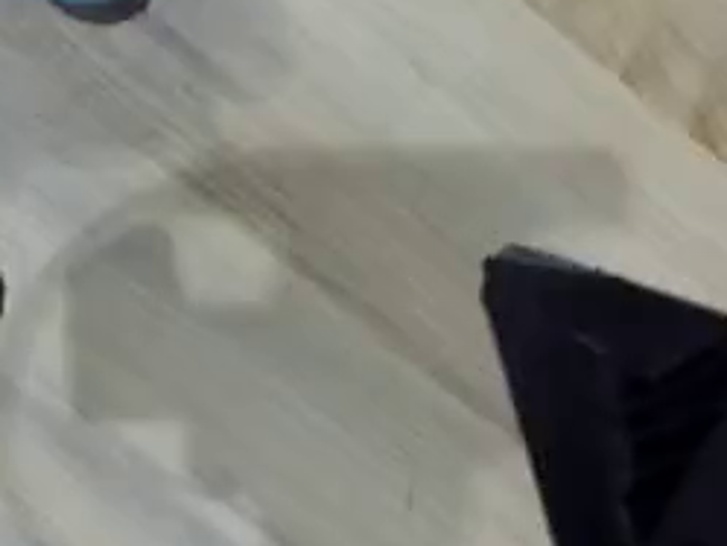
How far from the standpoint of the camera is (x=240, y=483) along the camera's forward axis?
42.3 cm

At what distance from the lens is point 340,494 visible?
0.430 meters

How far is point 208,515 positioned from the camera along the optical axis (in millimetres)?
423

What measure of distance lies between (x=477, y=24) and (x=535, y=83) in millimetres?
32

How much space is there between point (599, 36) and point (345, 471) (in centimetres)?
19.7

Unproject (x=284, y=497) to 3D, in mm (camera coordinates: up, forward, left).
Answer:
(-88, 426, 32)

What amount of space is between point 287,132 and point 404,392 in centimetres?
11.2

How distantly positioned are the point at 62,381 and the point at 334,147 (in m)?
0.139

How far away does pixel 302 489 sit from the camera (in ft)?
1.401

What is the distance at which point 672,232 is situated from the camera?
43.7 centimetres

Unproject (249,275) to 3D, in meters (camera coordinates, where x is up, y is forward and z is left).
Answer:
(-0.001, 0.414, 0.045)

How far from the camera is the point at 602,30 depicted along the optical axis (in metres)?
0.423

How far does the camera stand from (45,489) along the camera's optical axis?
0.412m

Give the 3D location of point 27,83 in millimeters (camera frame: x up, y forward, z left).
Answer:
(72, 393, 128)

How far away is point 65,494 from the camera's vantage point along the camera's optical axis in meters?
0.413

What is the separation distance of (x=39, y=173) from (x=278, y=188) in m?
0.092

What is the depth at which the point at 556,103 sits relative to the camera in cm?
42.4
